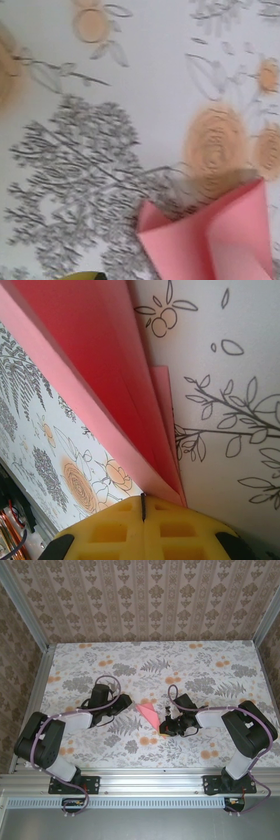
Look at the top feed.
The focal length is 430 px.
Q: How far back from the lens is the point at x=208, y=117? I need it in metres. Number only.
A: 0.182
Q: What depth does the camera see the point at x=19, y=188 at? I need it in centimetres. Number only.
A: 12.9
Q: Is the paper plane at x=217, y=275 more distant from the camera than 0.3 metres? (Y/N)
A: N.
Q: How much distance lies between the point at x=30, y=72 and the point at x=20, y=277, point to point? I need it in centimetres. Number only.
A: 6.0
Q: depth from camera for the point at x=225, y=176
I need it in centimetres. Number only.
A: 19.0
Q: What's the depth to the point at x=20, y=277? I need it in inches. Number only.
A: 5.1
